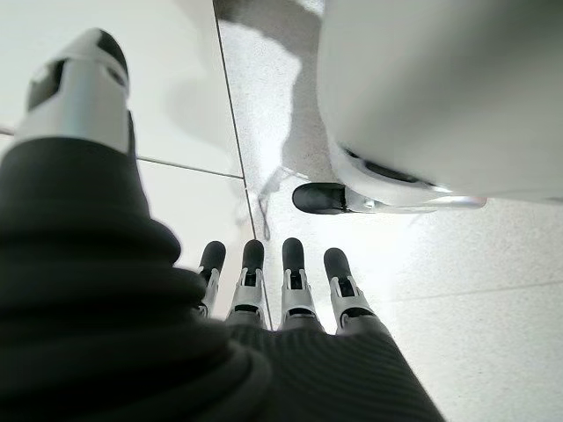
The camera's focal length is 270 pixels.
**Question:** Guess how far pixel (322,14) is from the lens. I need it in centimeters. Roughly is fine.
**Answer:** 57 cm

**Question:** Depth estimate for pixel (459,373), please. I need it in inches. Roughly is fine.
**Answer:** 21 in

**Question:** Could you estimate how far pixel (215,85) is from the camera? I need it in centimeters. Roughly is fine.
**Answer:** 45 cm

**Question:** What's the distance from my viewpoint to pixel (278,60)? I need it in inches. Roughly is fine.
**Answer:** 23 in

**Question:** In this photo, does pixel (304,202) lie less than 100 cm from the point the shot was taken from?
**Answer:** yes

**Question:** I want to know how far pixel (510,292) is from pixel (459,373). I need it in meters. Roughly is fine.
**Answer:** 0.18 m

